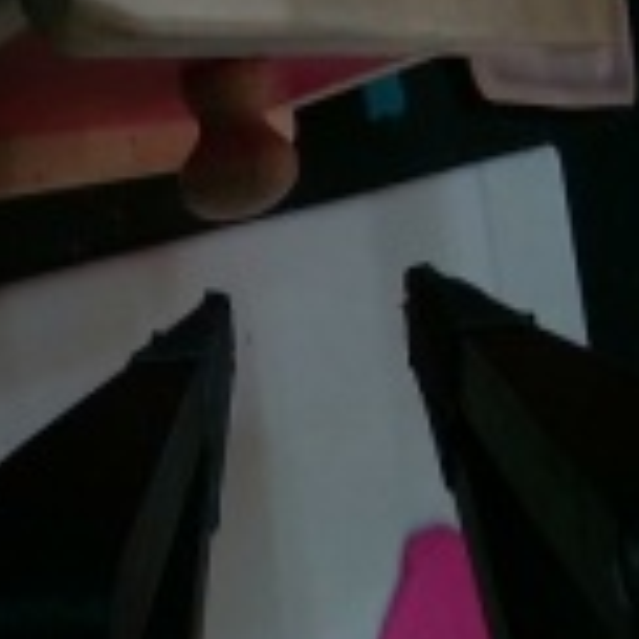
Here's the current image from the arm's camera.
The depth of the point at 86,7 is 70 mm.
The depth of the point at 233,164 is 141 mm.
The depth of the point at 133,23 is 73 mm.
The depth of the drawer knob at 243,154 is 141 mm.
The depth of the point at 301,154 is 244 mm.
